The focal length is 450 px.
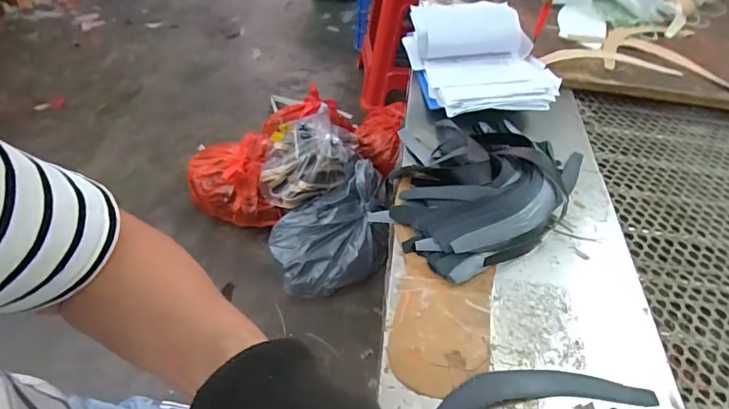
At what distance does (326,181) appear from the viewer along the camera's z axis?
1247mm

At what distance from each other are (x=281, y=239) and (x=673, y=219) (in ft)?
2.98

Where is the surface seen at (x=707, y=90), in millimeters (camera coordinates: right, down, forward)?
(500, -167, 652)

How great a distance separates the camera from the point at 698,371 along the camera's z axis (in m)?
0.38

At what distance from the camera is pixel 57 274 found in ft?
0.80

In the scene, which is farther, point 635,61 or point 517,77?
point 635,61

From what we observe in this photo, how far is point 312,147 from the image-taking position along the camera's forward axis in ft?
4.10

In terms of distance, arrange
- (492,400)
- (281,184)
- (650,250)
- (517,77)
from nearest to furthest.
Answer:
(492,400) < (650,250) < (517,77) < (281,184)

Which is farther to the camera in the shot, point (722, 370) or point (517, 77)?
point (517, 77)

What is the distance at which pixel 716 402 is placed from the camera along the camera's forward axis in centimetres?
37.0

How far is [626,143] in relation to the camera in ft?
1.99

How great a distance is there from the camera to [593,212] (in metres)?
0.48

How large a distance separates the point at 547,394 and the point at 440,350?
0.09 meters

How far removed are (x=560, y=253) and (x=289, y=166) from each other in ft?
2.90

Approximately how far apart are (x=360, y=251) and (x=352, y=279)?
0.262 feet

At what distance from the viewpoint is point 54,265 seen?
0.789ft

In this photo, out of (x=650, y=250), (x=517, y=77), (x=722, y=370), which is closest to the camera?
(x=722, y=370)

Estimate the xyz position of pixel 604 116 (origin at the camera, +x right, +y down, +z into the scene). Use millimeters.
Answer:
(345, -126, 642)

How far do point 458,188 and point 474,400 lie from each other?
19.7 cm

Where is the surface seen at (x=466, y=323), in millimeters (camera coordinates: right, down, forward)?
(85, 100, 373)

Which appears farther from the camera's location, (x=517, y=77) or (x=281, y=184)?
(x=281, y=184)

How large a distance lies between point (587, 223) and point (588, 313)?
11.7 cm

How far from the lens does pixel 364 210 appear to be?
4.074 ft
